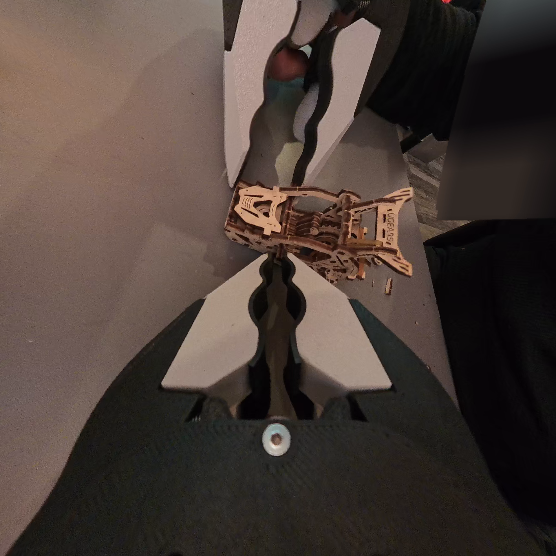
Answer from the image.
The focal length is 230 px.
Would the surface at (x=251, y=54) be more than 7.3 cm from the camera in this shot?

Yes

Would the surface at (x=28, y=153) be more than 8 cm from the camera in this shot?

Yes

Would the surface at (x=279, y=107) be more than 40 cm from the camera in this shot?

No

Would the surface at (x=461, y=48) be more than 60 cm from the camera in this shot?

No

